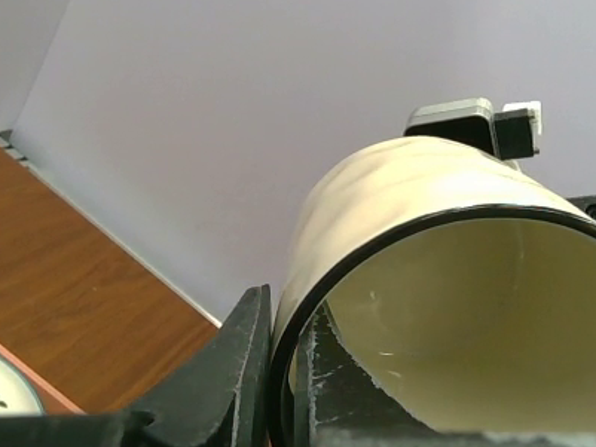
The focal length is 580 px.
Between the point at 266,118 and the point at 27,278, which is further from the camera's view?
the point at 266,118

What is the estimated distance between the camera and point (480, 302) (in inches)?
6.77

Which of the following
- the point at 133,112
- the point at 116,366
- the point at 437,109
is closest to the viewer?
the point at 437,109

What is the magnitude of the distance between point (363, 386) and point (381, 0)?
67.7 centimetres

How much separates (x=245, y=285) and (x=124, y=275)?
17.0 centimetres

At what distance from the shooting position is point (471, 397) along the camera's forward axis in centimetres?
15.8

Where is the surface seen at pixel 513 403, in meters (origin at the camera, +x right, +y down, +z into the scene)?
(0.057, 0.047, 0.151)

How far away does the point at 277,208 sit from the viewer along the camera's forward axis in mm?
799

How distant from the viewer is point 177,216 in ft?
2.805

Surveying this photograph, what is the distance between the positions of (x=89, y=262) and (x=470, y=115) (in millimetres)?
611

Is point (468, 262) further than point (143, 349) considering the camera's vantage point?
No

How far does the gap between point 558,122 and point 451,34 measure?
0.531ft

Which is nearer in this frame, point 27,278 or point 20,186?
point 27,278

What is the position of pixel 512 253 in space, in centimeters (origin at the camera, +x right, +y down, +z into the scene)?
(6.2, 0.9, 16.6)

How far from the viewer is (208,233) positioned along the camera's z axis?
2.768 ft

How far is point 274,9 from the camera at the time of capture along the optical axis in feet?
2.415

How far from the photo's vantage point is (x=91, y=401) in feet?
1.942

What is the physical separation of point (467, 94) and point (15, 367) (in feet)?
1.835

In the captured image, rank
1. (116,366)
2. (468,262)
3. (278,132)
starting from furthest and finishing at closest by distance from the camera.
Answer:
(278,132)
(116,366)
(468,262)

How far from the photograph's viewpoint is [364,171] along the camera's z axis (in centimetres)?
15.5

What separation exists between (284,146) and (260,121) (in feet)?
0.154

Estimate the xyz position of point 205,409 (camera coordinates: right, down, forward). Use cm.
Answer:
(-1.2, 2.4, 7.7)

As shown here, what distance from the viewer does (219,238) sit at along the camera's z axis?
2.755 feet
